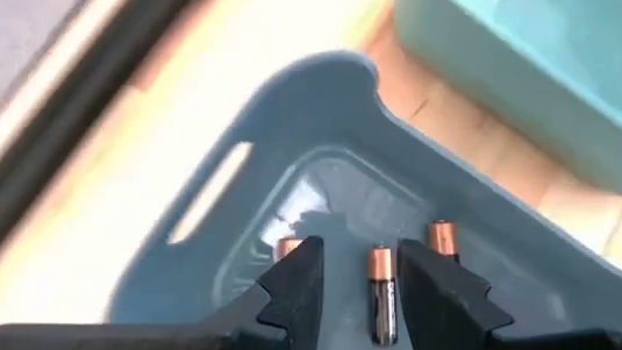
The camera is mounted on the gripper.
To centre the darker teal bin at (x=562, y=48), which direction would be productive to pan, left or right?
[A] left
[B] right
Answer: B
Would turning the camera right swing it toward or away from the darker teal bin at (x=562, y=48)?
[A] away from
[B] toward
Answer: B
